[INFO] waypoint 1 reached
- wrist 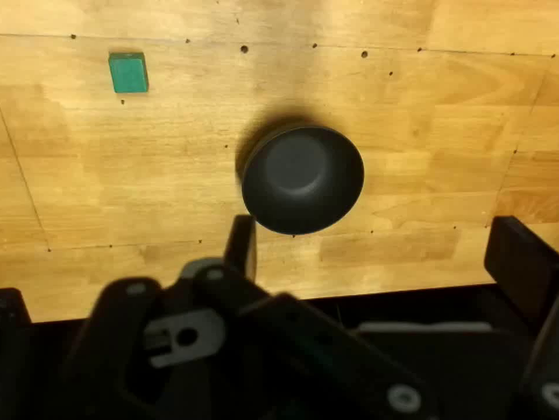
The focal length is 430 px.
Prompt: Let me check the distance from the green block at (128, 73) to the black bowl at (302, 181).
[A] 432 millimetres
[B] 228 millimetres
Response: B

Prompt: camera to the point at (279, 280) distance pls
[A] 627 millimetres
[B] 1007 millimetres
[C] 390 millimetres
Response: A

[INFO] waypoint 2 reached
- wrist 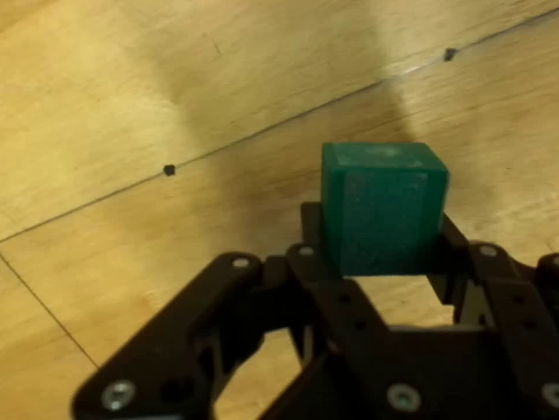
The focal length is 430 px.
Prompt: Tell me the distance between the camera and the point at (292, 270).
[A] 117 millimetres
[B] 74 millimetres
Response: A

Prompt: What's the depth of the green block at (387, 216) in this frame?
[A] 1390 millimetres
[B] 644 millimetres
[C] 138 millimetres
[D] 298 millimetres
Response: C

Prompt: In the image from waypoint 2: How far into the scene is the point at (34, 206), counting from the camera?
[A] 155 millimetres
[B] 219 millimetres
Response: B

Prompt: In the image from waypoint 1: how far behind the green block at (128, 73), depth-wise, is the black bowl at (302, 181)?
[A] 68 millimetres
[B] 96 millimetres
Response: B

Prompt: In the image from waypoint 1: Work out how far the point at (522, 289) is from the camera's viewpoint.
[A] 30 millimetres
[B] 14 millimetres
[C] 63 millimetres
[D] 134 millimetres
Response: D

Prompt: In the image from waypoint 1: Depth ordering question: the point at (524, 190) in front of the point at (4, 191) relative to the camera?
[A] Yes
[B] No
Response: B

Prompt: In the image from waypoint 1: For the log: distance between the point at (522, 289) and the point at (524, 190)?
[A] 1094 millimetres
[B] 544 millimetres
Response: B

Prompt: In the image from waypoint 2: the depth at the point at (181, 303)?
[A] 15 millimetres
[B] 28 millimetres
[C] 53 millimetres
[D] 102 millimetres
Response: D

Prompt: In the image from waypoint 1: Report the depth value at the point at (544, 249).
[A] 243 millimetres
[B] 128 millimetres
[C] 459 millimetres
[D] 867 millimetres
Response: B

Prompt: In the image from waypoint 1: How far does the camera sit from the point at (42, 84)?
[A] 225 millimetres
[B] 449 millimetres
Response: B

